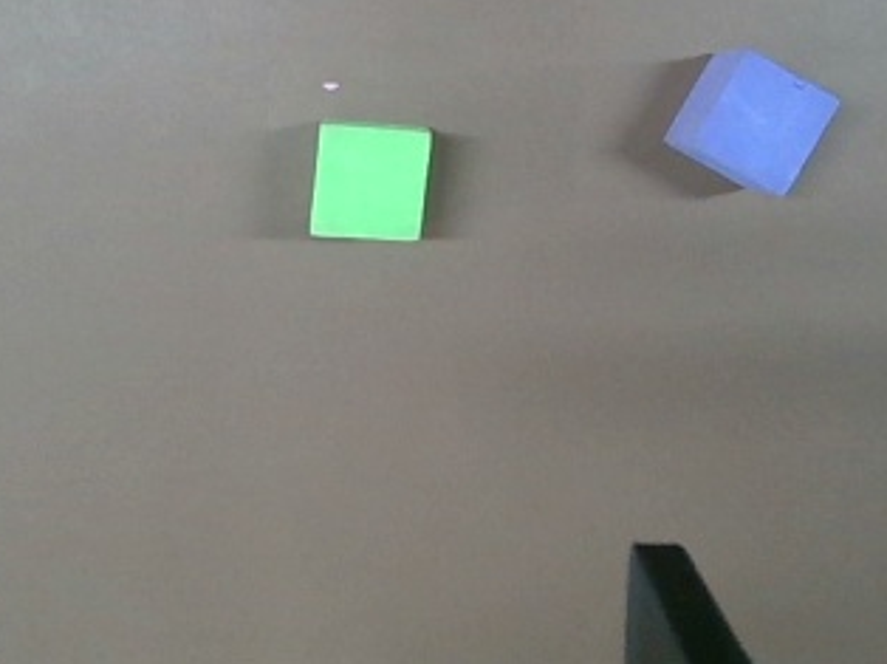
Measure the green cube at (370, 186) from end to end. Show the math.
Actual span ≈ 5.9 cm
Edge pixels: (367, 239), (374, 129)
Apparent span = √((374 − 367)² + (239 − 129)²) = 110 px
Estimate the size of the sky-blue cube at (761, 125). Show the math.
Actual span ≈ 7.0 cm
Edge pixels: (694, 88), (810, 153)
Apparent span = √((810 − 694)² + (153 − 88)²) = 133 px
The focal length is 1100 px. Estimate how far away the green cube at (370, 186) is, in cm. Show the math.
Distance = focal length × actual span ÷ apparent span = 1100 × 5.9 ÷ 110 = 59.0 cm
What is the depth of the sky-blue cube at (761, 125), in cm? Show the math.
Distance = focal length × actual span ÷ apparent span = 1100 × 7.0 ÷ 133 = 57.9 cm
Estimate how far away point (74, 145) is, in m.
0.646
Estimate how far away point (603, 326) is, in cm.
65.4
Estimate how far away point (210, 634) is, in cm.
67.3
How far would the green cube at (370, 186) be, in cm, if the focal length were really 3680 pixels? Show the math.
Distance = focal length × actual span ÷ apparent span = 3680 × 5.9 ÷ 110 = 197.4 cm
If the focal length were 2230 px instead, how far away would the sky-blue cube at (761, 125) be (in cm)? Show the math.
Distance = focal length × actual span ÷ apparent span = 2230 × 7.0 ÷ 133 = 117.4 cm
